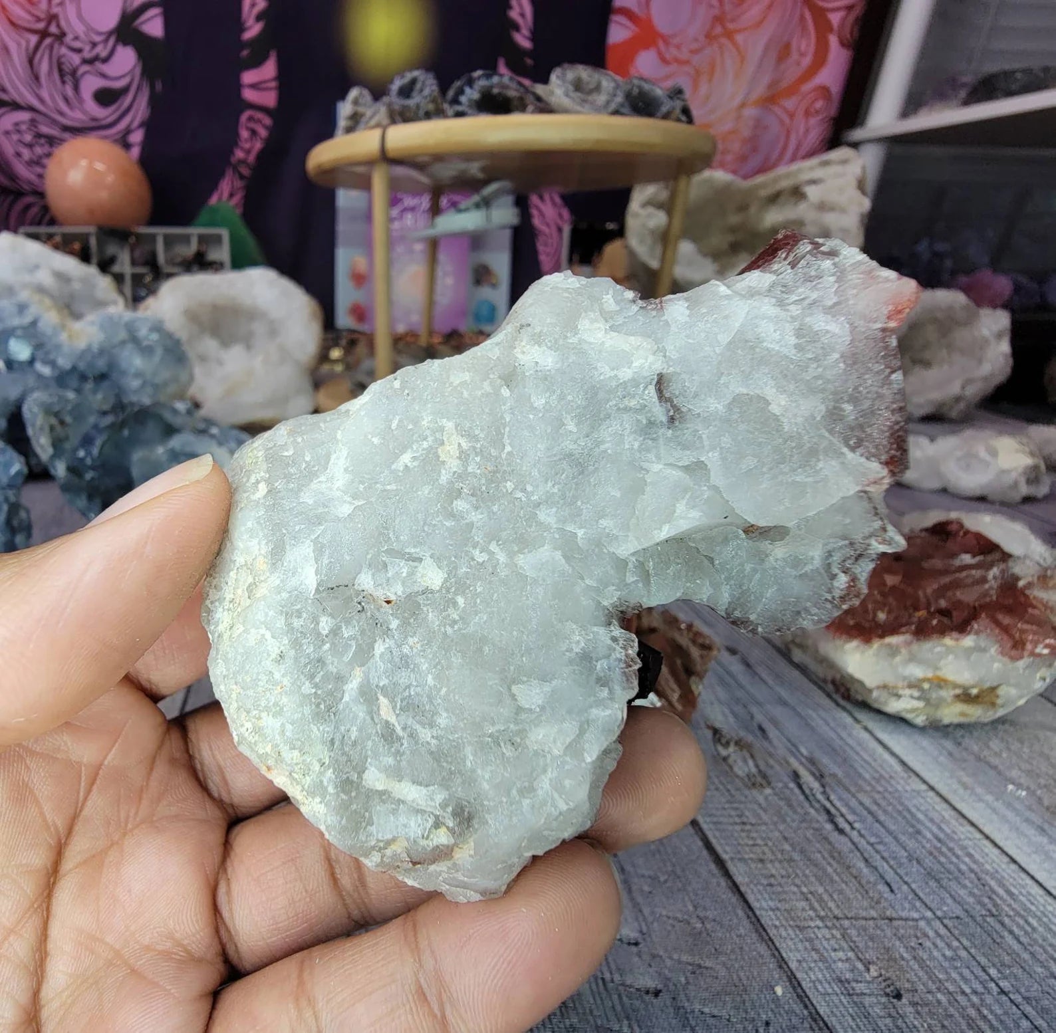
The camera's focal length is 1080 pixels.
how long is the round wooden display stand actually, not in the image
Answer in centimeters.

23.2 centimeters.

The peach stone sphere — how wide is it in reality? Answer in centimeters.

8.1 centimeters.

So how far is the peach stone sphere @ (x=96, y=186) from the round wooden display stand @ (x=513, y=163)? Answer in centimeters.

34.1 centimeters.

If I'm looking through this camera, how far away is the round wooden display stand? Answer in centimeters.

65.2 centimeters.

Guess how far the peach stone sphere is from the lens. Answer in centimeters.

79.3 centimeters.

